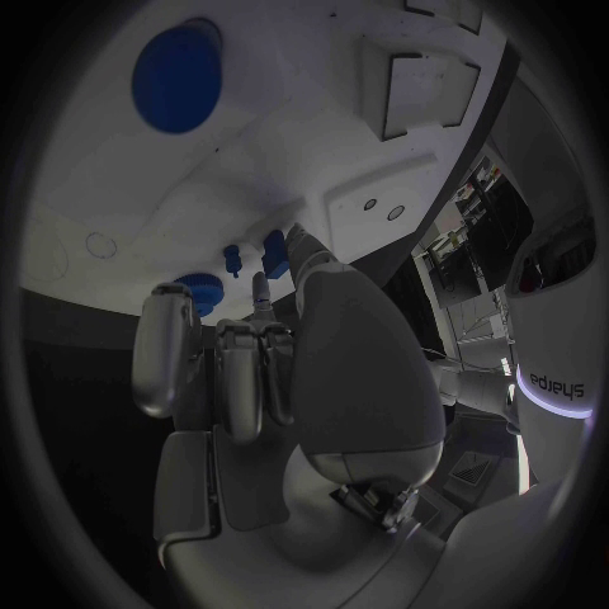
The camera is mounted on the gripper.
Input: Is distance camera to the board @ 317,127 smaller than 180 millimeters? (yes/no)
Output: Yes
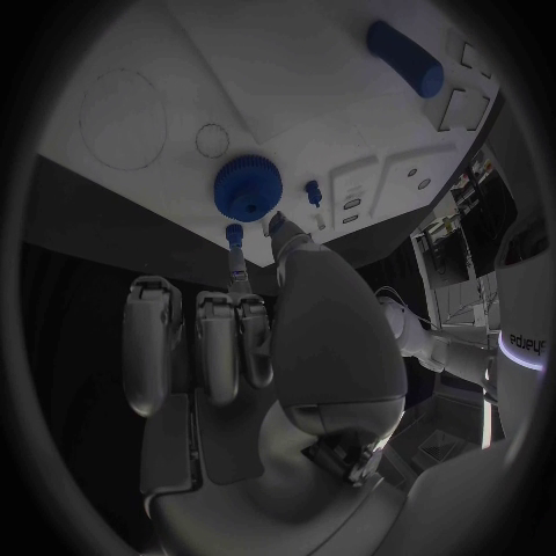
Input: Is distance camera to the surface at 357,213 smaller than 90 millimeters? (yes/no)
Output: No
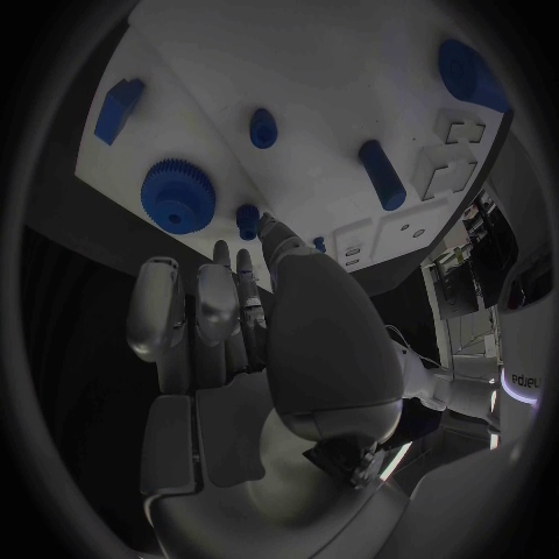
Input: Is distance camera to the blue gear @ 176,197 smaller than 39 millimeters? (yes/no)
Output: No
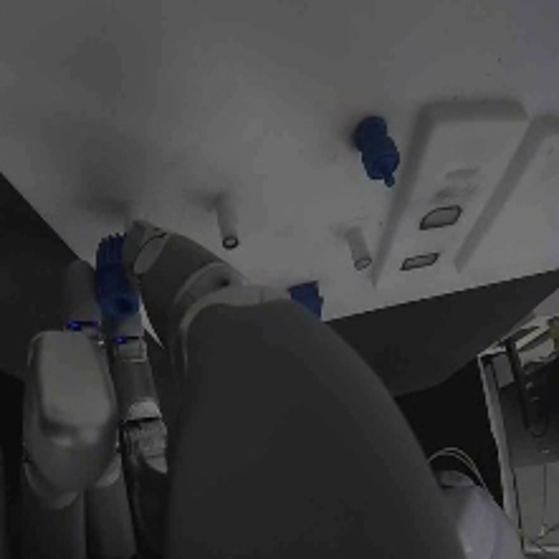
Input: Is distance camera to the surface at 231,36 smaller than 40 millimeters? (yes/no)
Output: No
